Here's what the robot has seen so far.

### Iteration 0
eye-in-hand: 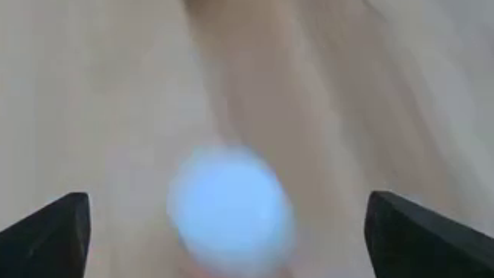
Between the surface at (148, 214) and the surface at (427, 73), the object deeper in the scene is the surface at (427, 73).
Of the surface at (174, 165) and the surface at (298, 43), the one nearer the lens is the surface at (174, 165).
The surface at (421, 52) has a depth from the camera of 0.21 metres.

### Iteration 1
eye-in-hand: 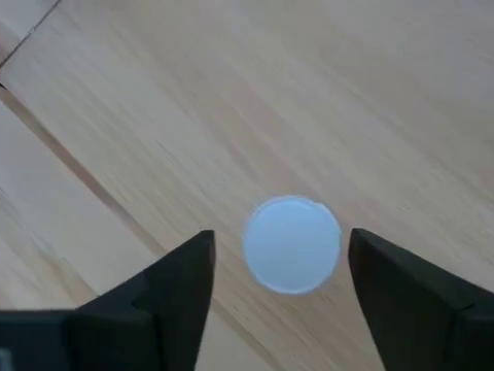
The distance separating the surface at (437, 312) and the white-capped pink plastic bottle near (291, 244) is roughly 0.04 metres.
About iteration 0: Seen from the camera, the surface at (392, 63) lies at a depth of 0.21 metres.
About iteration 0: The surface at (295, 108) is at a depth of 0.19 metres.
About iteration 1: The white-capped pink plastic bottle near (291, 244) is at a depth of 0.09 metres.
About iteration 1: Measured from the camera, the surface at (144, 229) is 0.16 metres away.
